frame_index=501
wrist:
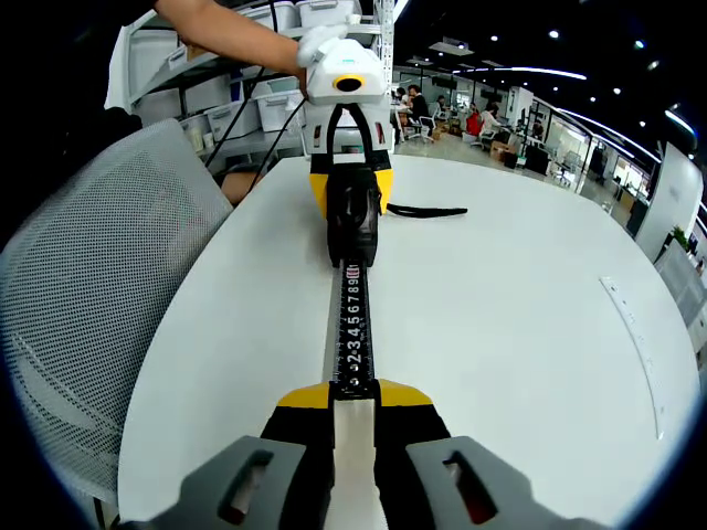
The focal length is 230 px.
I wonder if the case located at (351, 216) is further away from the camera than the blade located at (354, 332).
yes

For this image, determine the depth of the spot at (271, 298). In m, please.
0.196 m

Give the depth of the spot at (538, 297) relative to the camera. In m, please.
0.198 m

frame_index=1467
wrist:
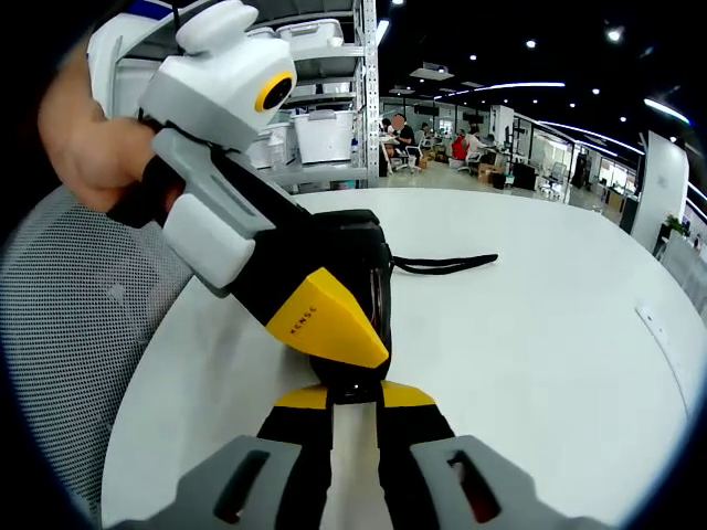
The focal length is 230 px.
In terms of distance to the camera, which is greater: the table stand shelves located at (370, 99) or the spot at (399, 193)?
the table stand shelves located at (370, 99)

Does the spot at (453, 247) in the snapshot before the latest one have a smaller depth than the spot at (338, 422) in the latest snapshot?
no

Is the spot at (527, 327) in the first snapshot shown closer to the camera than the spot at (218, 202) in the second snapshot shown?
no

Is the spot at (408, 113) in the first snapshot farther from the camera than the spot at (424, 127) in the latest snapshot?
no

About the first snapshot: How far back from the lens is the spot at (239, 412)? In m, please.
0.121 m

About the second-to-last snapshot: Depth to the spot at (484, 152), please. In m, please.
3.621 m

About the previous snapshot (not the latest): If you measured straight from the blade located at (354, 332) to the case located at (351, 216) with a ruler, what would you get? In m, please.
0.098 m

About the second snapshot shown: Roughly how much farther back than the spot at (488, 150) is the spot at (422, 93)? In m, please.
0.703 m

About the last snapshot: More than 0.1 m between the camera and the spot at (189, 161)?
no

